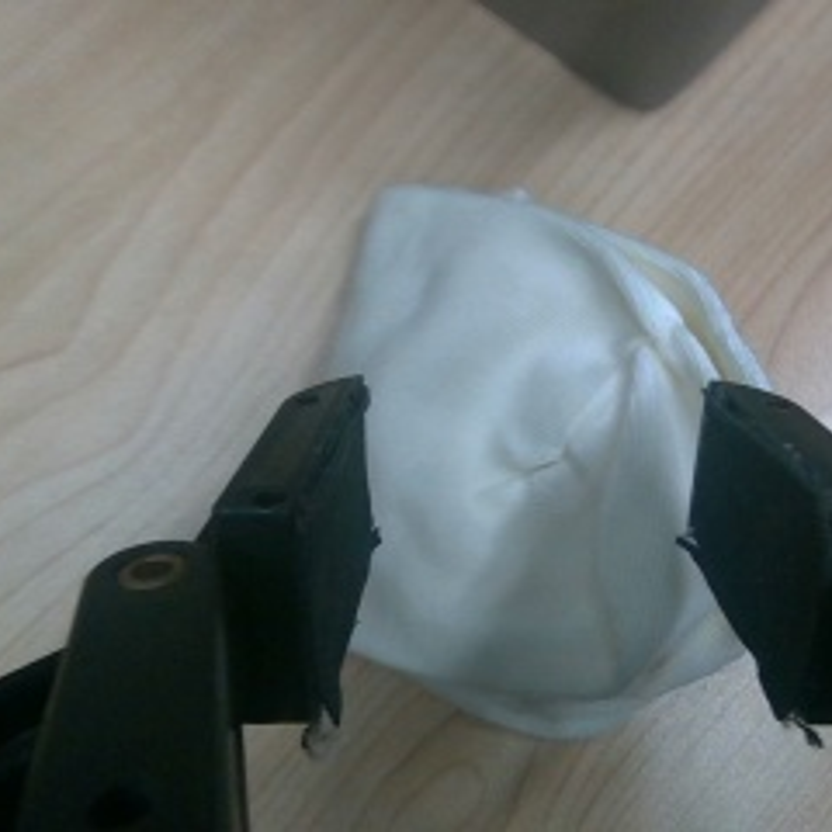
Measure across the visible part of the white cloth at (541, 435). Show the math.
Physical size ≈ 9.2 cm
Opposite edges: (515, 726), (561, 215)
Size in the image = √((561 − 515)² + (726 − 215)²) = 513 px
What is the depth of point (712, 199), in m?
0.16
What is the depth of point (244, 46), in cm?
16.9
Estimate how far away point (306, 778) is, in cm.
13.7
